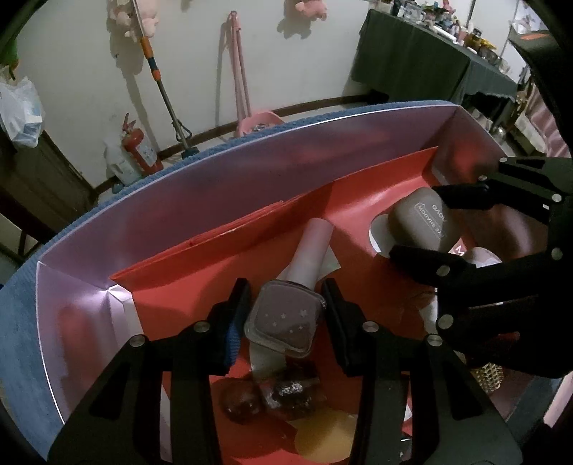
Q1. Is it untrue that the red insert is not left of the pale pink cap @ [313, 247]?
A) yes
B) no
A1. A)

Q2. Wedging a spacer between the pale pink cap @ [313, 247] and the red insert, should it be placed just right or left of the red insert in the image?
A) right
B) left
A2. A)

